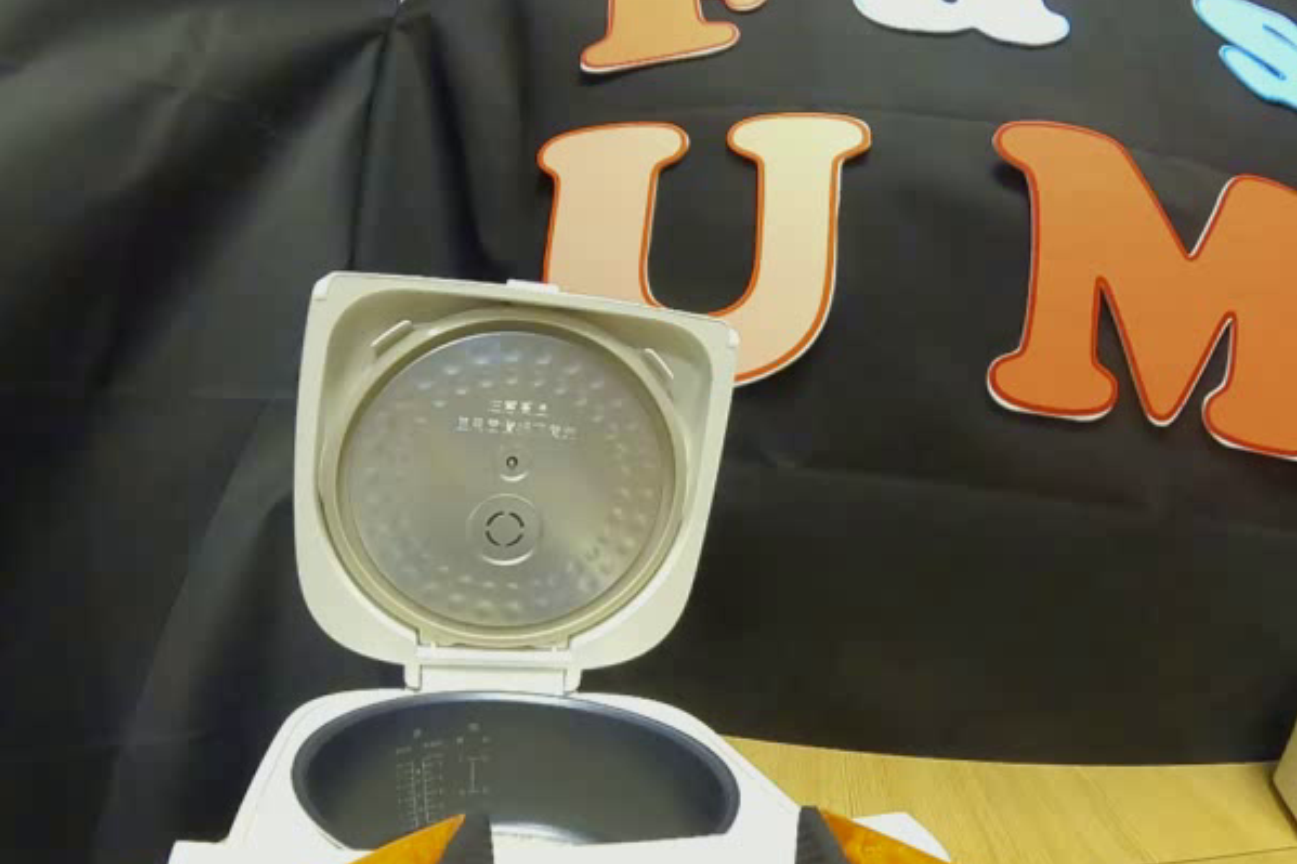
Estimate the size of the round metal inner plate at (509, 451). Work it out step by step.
Actual size: about 19.7 cm
Edges: (342, 439), (672, 522)
Size in the image = sqrt((672 - 342)^2 + (522 - 439)^2) = 340 px
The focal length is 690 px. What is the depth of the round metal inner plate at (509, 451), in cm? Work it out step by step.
Depth = focal length * actual size / size in the image = 690 * 19.7 / 340 = 40.0 cm
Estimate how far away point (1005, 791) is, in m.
0.56
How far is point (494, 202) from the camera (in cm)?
69.8
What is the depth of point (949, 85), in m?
0.47
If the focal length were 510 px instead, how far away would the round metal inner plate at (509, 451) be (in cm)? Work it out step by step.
Depth = focal length * actual size / size in the image = 510 * 19.7 / 340 = 29.6 cm
